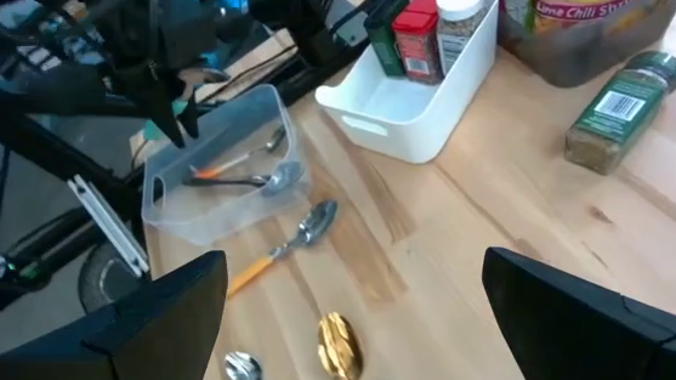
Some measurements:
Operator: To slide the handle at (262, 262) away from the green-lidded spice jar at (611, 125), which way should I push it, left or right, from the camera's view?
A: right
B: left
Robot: B
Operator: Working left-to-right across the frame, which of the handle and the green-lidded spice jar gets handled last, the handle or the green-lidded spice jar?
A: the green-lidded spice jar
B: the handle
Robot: A
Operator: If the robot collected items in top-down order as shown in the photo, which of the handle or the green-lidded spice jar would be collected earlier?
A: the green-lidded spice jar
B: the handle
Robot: A
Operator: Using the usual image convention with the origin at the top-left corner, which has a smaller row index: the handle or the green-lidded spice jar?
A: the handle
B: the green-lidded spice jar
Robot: B
